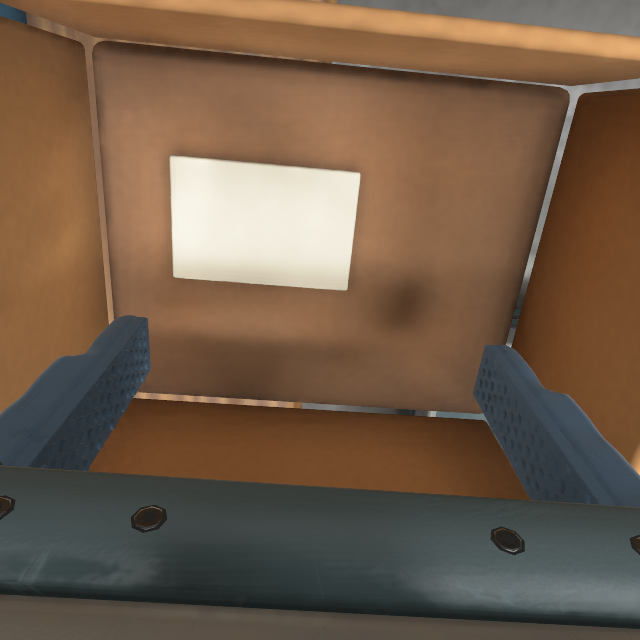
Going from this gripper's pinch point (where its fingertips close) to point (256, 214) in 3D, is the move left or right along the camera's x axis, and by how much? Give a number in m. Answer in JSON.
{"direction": "left", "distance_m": 0.030}

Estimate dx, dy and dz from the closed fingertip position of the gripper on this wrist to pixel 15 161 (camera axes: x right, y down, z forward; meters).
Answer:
(-0.102, -0.066, 0.001)

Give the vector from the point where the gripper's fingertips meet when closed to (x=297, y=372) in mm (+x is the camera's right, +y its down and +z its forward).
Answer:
(-12, 18, 112)

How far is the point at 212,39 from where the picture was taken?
0.585 feet

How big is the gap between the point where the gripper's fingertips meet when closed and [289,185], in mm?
102

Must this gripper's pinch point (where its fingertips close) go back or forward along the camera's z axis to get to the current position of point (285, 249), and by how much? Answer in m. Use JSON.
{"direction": "forward", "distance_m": 0.079}

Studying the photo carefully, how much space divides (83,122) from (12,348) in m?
0.105

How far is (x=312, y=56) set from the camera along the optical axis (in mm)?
200

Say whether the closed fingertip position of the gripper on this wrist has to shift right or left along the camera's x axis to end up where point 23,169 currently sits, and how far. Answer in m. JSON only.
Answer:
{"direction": "left", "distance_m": 0.103}

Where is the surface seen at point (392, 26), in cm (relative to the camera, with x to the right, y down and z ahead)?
(2.0, -8.0, 13.2)

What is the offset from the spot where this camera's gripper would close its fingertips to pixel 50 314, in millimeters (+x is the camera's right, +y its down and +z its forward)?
(-108, -15, 32)

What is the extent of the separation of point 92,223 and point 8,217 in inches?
2.64

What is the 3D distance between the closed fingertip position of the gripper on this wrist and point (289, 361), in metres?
0.110

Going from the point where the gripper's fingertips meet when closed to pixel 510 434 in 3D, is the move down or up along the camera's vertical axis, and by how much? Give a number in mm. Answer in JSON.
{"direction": "down", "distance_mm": 20}

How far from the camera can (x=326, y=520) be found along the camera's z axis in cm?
6.9

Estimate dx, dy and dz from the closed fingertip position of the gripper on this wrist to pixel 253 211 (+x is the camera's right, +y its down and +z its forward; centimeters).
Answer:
(-3.1, -6.5, 7.1)

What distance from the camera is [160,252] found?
0.808 feet

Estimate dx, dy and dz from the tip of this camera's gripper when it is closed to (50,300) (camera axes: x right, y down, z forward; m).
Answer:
(-0.107, -0.020, 0.031)

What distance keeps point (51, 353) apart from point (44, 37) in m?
0.119

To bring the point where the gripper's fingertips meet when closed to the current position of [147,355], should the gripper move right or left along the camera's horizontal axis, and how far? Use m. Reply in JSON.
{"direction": "left", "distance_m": 0.055}
